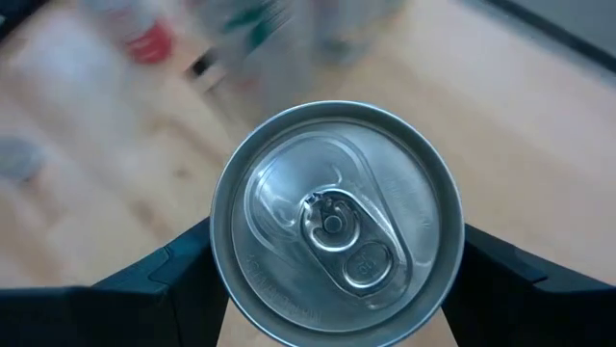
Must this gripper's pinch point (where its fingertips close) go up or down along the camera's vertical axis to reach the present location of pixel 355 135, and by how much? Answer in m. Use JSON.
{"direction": "up", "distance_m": 0.027}

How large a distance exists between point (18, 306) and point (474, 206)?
0.797 ft

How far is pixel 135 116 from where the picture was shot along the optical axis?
1.404 feet

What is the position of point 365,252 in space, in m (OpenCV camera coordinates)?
(0.013, 0.018, 0.071)

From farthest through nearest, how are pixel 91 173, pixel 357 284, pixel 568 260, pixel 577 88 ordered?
1. pixel 91 173
2. pixel 577 88
3. pixel 568 260
4. pixel 357 284

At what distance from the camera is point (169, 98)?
16.96 inches

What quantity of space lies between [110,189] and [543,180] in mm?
460

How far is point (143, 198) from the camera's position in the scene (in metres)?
0.396

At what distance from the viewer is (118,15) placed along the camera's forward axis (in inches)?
13.94

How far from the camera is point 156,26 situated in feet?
1.327

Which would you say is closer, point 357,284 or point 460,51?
point 357,284

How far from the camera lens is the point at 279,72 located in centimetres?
26.0

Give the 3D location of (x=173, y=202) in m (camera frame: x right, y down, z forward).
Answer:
(-0.166, 0.037, 0.392)

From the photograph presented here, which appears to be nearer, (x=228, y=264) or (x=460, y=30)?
(x=228, y=264)

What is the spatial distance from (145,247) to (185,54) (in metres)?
0.270

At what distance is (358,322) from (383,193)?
1.16 inches

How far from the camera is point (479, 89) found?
0.246 m

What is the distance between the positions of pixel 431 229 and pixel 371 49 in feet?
0.735

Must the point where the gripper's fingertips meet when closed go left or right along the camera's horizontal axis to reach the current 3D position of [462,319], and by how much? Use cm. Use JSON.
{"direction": "right", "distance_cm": 3.1}

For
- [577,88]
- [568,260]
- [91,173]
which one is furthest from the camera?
[91,173]

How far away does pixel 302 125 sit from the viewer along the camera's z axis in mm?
77

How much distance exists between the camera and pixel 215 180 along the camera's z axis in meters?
0.396

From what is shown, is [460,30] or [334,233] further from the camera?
[460,30]

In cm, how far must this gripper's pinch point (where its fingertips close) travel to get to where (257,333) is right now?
29.2

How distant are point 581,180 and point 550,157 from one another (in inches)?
1.00

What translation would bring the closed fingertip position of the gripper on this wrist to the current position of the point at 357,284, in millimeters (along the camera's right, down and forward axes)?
(1, 7, -39)

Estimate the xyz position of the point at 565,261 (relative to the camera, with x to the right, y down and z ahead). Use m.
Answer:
(0.174, 0.060, 0.209)
